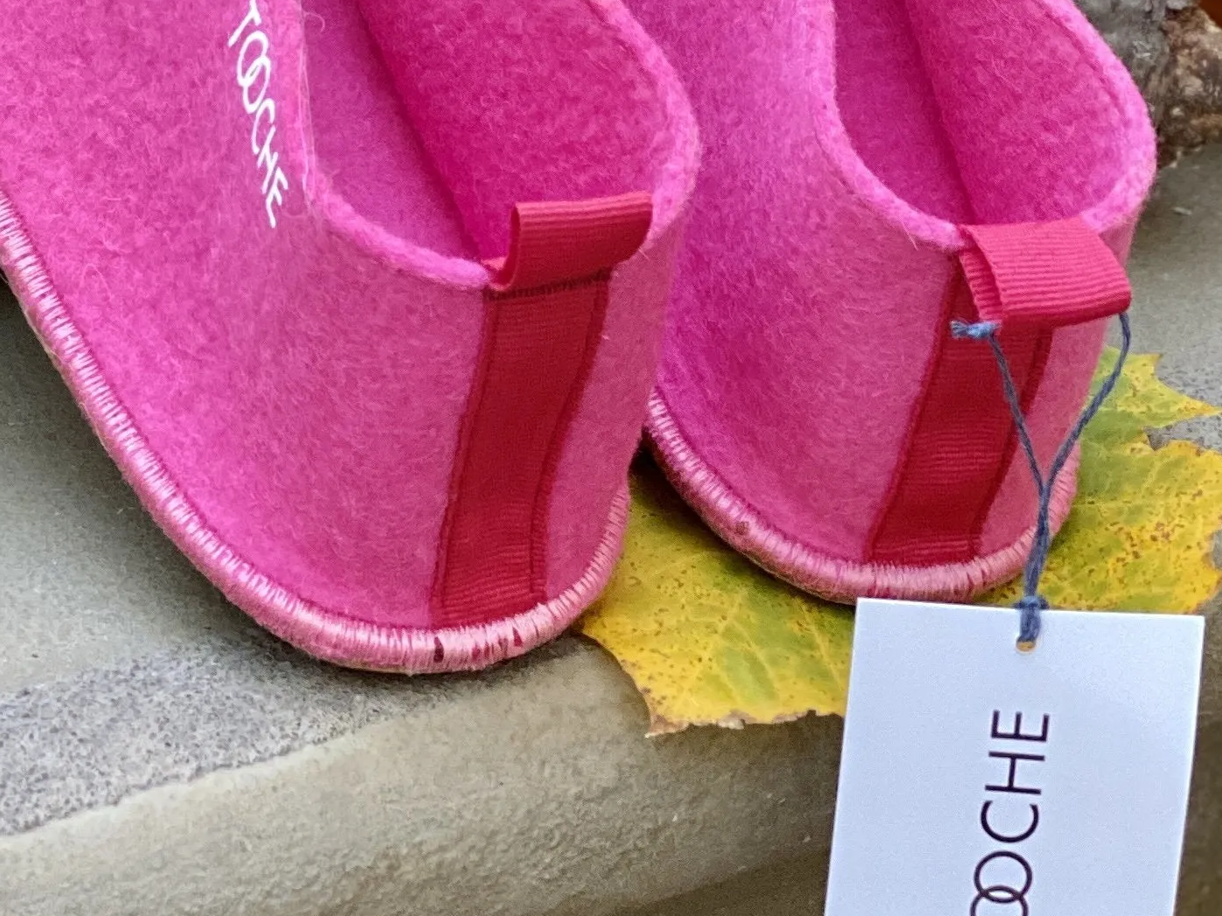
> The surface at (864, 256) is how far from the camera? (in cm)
63.3
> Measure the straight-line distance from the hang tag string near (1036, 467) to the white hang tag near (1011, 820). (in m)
0.043
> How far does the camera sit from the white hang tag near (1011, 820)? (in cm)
64.0
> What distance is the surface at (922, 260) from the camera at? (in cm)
62.7
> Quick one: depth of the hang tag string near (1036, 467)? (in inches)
25.2
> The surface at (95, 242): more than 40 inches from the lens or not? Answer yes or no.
no
